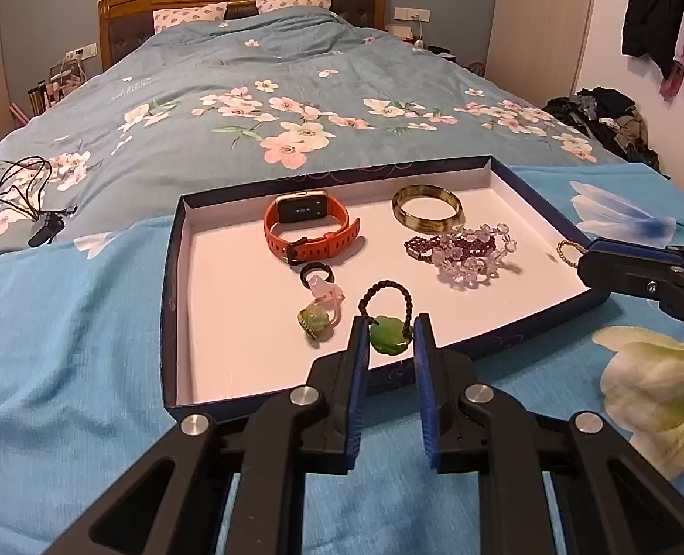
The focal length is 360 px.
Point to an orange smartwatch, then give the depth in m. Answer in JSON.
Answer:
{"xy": [312, 226], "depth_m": 0.291}

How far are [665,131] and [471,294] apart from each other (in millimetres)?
1686

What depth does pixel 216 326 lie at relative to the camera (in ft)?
0.72

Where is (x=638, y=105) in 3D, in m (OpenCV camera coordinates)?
(1.394, -0.787, 1.131)

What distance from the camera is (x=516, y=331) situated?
0.625ft

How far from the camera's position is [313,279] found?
231 mm

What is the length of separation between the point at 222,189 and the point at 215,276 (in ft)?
0.25

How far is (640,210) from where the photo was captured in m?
0.32

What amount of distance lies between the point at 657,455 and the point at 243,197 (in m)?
0.36

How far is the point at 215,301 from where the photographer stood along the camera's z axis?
0.769 feet

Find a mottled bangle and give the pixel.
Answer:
[426, 208]

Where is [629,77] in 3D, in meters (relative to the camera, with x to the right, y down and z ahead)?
(1.367, -0.937, 1.116)

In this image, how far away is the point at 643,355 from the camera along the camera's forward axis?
185 millimetres

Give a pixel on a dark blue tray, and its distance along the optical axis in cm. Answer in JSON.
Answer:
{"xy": [170, 302], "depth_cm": 19.9}

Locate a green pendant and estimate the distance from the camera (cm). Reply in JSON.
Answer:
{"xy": [389, 334], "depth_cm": 12.8}

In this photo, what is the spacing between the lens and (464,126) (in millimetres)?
686

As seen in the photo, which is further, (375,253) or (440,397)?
(375,253)

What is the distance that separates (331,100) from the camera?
794mm

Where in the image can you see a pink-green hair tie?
(318, 319)

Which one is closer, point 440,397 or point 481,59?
point 440,397

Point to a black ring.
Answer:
(318, 274)

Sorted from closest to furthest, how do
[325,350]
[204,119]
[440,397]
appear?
1. [440,397]
2. [325,350]
3. [204,119]

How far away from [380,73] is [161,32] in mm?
1339
